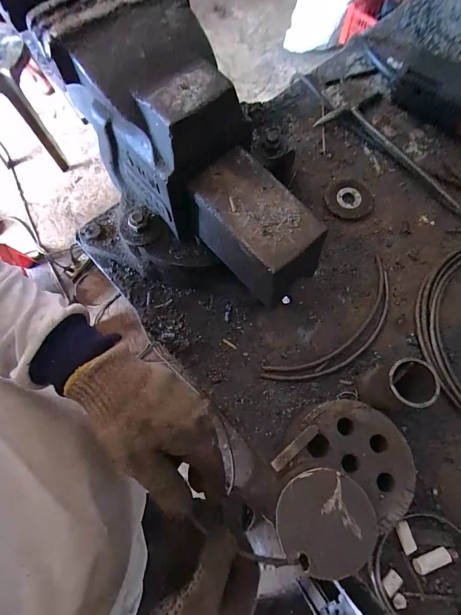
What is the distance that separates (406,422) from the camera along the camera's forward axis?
333 millimetres

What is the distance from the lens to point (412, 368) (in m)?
0.288

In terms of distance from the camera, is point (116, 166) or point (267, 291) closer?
point (267, 291)

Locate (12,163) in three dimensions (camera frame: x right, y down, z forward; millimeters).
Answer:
(-1016, -670, 1521)

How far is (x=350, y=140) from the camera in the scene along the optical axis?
44.3 centimetres

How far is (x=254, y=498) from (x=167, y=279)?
98.7 cm

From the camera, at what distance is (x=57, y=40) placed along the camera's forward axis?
0.219m

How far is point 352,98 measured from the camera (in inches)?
18.17

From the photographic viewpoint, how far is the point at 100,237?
15.00 inches

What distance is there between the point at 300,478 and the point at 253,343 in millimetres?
148

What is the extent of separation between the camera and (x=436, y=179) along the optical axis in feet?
1.413

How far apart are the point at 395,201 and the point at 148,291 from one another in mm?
332

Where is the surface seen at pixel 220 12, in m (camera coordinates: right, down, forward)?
(-0.061, -1.711, 1.893)

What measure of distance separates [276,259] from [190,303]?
153 mm

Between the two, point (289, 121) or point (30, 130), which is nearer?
point (289, 121)

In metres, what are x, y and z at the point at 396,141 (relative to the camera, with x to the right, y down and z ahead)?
(0.228, -0.228, 0.448)

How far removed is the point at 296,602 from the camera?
0.995 metres

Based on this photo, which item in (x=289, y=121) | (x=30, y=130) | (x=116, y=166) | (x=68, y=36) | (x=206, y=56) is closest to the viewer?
(x=68, y=36)

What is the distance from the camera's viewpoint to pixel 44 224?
1.464 meters

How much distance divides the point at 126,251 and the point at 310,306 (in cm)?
22.1

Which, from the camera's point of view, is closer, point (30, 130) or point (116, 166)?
point (116, 166)

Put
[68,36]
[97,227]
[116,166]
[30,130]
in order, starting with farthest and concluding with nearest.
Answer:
[30,130]
[97,227]
[116,166]
[68,36]

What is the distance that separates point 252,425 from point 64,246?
133.6 cm
